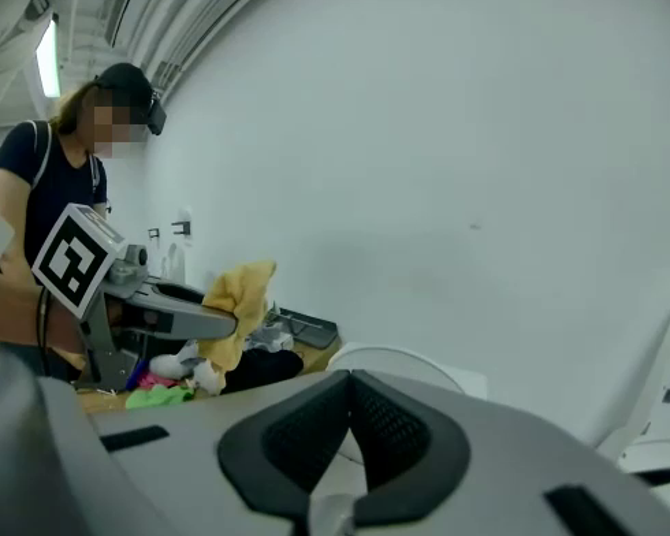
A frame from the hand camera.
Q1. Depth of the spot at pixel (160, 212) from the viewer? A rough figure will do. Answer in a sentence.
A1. Relative to the camera, the spot at pixel (160, 212) sits at a depth of 169 cm.

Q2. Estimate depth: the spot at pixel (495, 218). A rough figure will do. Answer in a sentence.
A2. The estimated depth of the spot at pixel (495, 218) from the camera is 39 cm.

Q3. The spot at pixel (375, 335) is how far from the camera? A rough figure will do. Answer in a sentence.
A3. The spot at pixel (375, 335) sits 61 cm from the camera.

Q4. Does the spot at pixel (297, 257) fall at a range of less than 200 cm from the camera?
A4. yes

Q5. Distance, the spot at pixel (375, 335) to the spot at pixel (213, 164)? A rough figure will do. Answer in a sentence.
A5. The distance of the spot at pixel (375, 335) from the spot at pixel (213, 164) is about 119 cm.

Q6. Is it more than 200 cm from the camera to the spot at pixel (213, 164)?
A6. no

